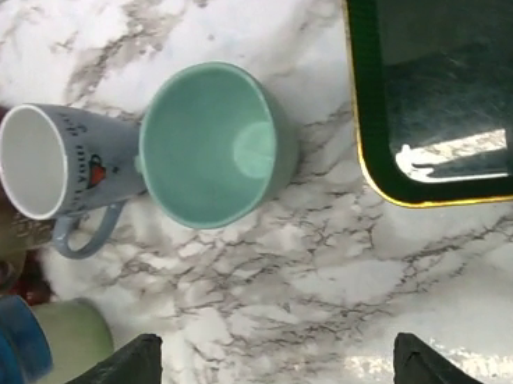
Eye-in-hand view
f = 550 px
After a horizontal flip of the picture, would the mug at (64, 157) sit further to the left or right than the pale blue cup? -> right
If a cloth is pulled across the picture starting from the right edge, which gets covered first: the pale blue cup or the mug? -> the pale blue cup
